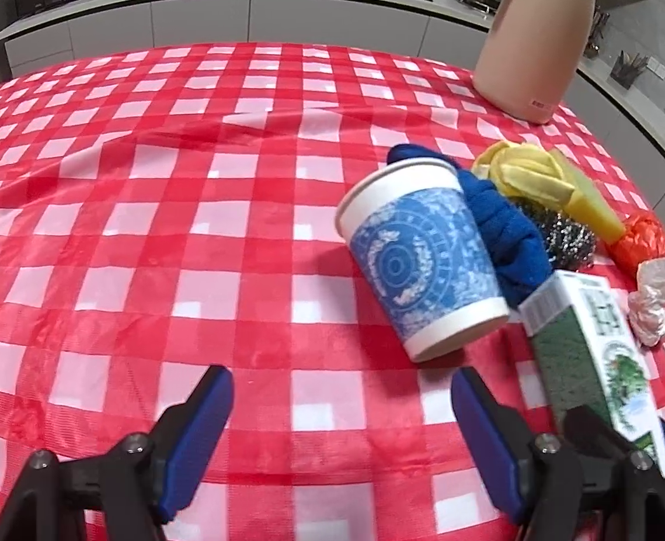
is the spot at pixel <139, 19> more distant from the lens than the spot at pixel <172, 172>
A: No
B: Yes
B
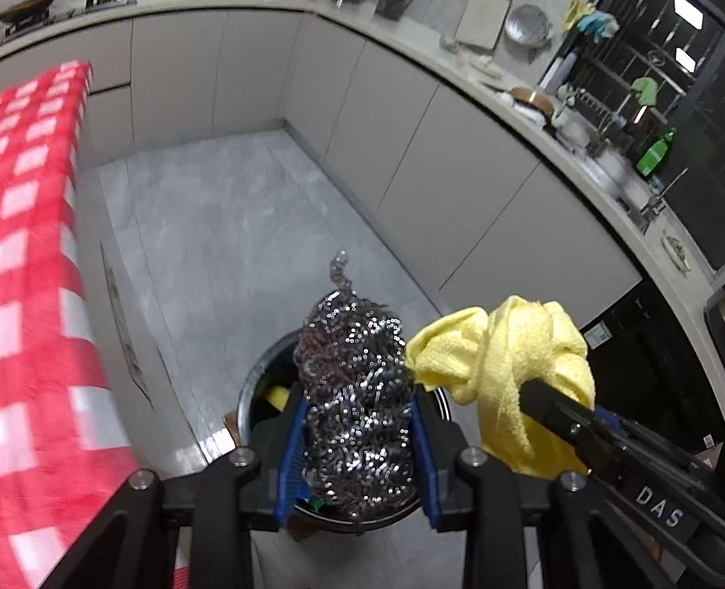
is the spot at pixel <567, 526> more distant from the lens than the spot at pixel <538, 82>
A: No
B: Yes
A
